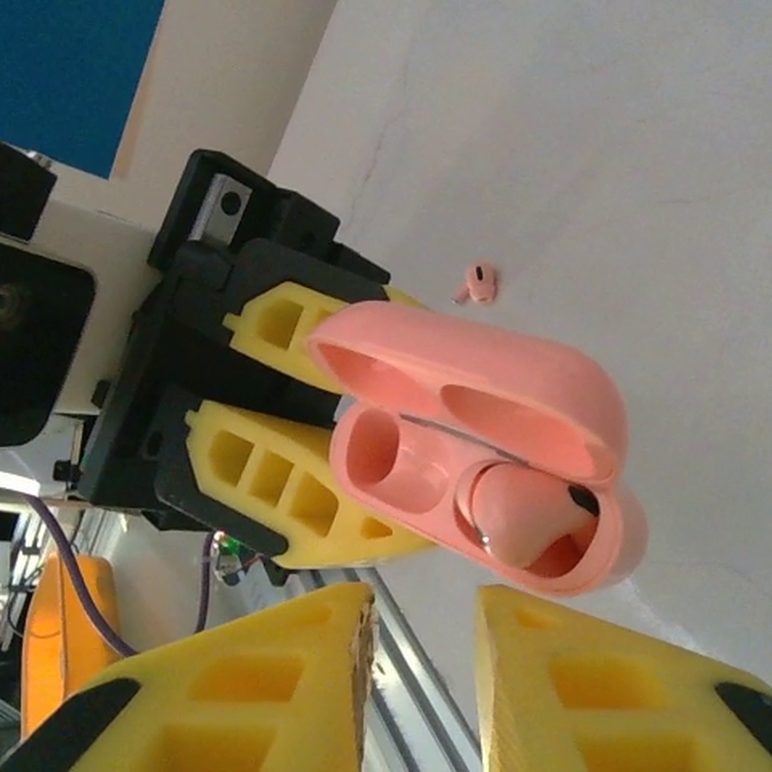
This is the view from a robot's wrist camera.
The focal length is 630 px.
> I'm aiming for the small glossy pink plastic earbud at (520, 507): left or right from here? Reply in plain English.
The lateral correction needed for the small glossy pink plastic earbud at (520, 507) is to the right.
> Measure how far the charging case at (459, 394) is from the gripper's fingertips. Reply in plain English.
The gap between the jaw tips and the charging case at (459, 394) is about 3.3 cm.
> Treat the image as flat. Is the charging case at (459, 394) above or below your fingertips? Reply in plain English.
In the image, the charging case at (459, 394) is above the fingertips.
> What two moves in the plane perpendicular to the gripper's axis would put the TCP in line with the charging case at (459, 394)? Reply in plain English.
Aligning the claw with the charging case at (459, 394) in gripper coordinates takes 0.5 cm right and 2.6 cm up.
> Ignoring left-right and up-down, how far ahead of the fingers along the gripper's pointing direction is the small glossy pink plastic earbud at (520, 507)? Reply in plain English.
The forward offset of the small glossy pink plastic earbud at (520, 507) from the gripper's fingertips along the approach axis is 1.0 cm.
